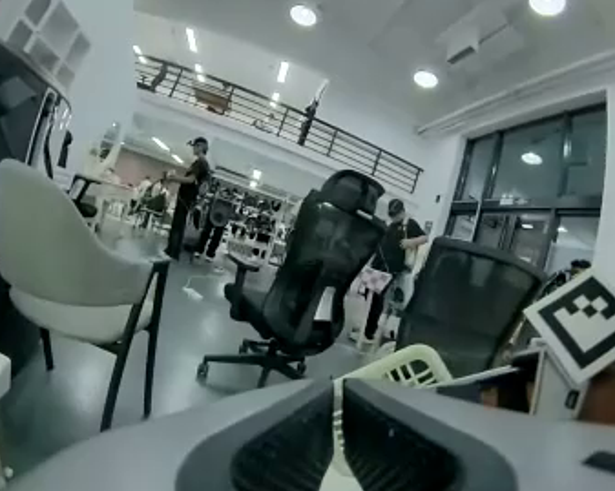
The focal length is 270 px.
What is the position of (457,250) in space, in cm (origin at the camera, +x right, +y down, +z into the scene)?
(54.4, 2.1, 91.6)

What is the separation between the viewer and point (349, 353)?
2.26 metres

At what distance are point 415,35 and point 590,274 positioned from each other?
6.38 metres

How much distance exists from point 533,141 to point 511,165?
63.7cm

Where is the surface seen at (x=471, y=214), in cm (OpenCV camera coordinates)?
(341.0, -65.0, 512.3)

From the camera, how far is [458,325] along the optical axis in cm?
99.1

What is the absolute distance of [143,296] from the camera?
0.67 meters

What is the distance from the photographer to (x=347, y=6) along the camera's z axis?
4.32 m

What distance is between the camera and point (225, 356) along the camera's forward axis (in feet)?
4.50

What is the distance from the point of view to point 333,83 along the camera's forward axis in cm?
618.5

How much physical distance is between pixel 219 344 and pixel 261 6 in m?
6.37

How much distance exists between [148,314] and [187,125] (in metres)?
5.64

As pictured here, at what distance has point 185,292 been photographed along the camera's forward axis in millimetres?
2514

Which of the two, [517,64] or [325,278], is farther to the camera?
[517,64]

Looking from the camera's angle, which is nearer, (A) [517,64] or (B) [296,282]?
(B) [296,282]

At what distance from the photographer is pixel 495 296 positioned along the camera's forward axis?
2.991 feet

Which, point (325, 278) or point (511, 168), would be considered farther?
point (511, 168)

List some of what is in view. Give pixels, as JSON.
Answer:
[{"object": "dish", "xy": [404, 365]}]
